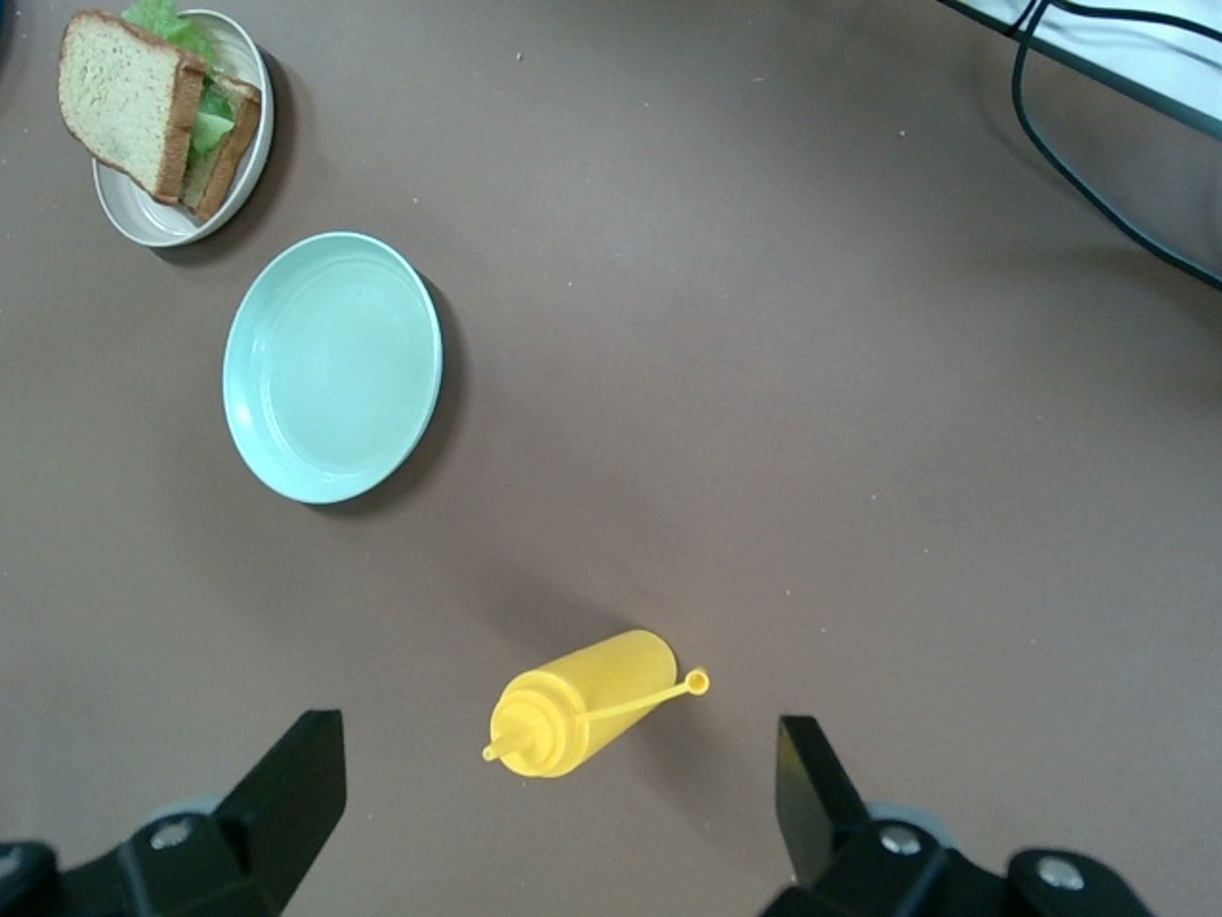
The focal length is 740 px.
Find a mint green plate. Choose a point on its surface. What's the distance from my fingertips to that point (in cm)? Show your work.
Where the fingertips would meet: pixel (567, 730), depth ≈ 16.4 cm
Mint green plate: pixel (335, 365), depth ≈ 55.4 cm
Ahead = object depth - fingertip depth = 55.4 - 16.4 = 39.0 cm
Right of the fingertips ≈ -20.0 cm
Down from the fingertips ≈ -13.2 cm
Total distance = √(ahead² + right² + down²) = √(39.0² + (-20.0)² + (-13.2)²) = 45.8 cm
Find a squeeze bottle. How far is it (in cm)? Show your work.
Position in the image: (579, 705)
Edge pixels: (560, 657), (611, 742)
Apparent size = √((611 - 560)² + (742 - 657)²) = 99 px
True size ≈ 4.7 cm
Depth = focal length × true size / apparent size = 740 × 4.7 / 99 = 35.1 cm
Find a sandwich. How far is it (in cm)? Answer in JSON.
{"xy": [157, 106], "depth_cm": 55.6}
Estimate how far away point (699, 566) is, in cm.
45.0
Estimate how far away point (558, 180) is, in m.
0.502
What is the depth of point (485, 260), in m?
0.519
